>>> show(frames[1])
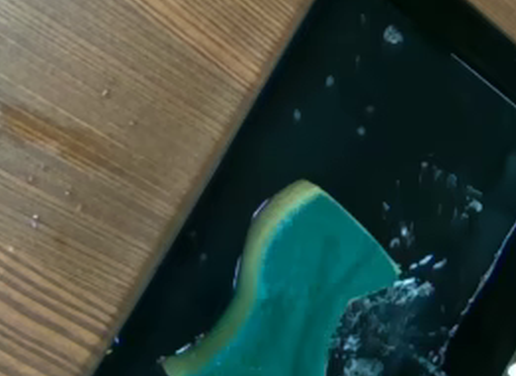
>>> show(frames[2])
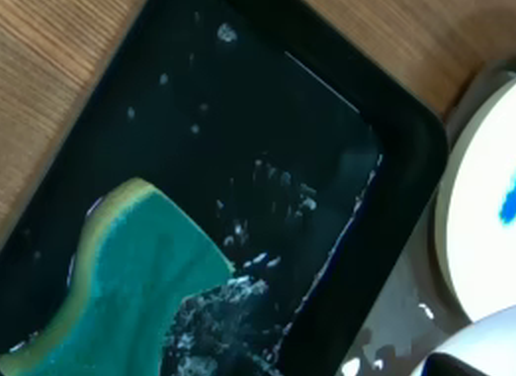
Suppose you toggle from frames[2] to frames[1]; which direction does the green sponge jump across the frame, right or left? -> right
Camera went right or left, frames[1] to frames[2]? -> right
